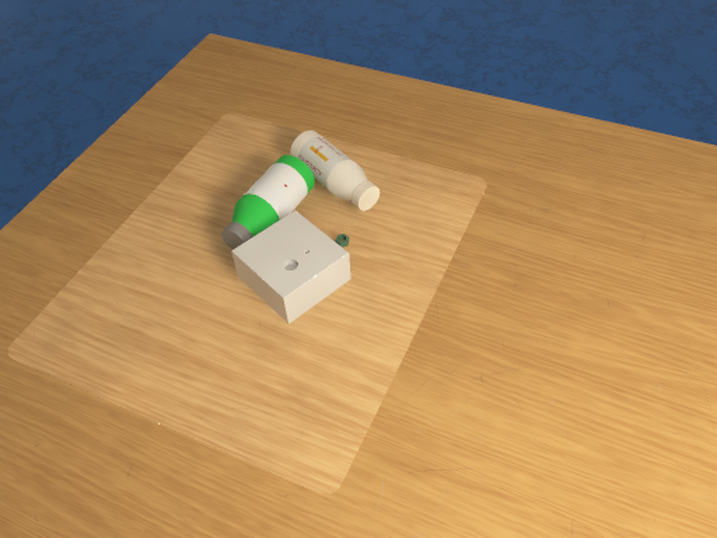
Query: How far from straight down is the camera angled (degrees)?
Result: roughly 41°
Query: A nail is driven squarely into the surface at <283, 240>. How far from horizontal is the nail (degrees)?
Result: roughly 90°
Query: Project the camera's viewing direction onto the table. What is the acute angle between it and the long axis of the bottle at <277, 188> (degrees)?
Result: roughly 32°
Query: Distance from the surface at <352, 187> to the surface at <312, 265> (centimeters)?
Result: roughly 12 cm
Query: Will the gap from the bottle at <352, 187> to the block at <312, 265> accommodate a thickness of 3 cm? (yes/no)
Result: yes
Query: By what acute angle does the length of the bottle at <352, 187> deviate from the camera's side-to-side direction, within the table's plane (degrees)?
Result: roughly 51°
